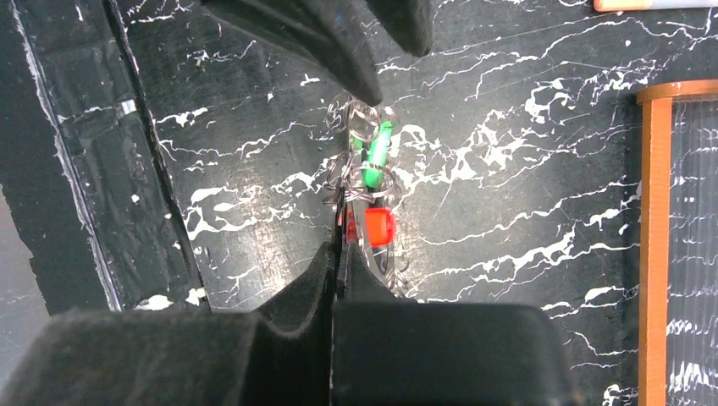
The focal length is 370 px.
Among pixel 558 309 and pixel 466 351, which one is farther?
pixel 558 309

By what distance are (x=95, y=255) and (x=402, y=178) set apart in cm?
26.3

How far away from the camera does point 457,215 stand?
1.058 feet

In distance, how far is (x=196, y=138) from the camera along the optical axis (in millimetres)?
300

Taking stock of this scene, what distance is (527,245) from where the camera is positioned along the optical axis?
0.33 m

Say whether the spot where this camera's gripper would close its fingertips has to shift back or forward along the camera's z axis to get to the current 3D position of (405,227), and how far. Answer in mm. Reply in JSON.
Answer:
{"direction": "forward", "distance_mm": 170}

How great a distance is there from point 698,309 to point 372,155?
0.34 m

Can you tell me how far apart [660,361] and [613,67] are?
26.8cm

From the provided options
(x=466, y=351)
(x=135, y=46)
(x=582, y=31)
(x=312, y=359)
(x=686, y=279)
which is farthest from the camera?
(x=686, y=279)

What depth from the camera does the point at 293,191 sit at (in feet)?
1.02

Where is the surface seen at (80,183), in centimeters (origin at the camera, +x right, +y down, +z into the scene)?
(-22.8, -1.9, 29.7)

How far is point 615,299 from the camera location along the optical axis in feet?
1.12

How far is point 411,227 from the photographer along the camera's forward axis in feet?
1.05

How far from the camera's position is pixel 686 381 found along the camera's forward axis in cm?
35.1

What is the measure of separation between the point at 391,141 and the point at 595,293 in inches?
9.36

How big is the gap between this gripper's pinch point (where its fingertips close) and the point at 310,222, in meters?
0.17

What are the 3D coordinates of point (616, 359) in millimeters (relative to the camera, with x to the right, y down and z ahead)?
(246, 146, 347)

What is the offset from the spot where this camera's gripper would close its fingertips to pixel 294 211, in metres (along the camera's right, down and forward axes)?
(-0.047, -0.013, 0.162)

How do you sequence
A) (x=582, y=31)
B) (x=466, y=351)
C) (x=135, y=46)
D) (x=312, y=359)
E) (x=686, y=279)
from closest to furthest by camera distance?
(x=466, y=351)
(x=312, y=359)
(x=135, y=46)
(x=582, y=31)
(x=686, y=279)

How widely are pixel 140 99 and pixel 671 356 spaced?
53.0cm

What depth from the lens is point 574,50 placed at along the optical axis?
12.52 inches

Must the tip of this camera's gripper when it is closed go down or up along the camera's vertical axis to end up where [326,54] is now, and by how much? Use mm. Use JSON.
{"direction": "up", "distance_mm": 75}

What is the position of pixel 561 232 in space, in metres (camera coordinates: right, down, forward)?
(0.183, 0.023, 0.331)

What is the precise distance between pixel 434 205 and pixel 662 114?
0.666 feet

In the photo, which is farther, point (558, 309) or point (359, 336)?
point (558, 309)

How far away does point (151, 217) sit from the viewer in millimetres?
305

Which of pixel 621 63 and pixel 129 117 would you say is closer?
pixel 129 117
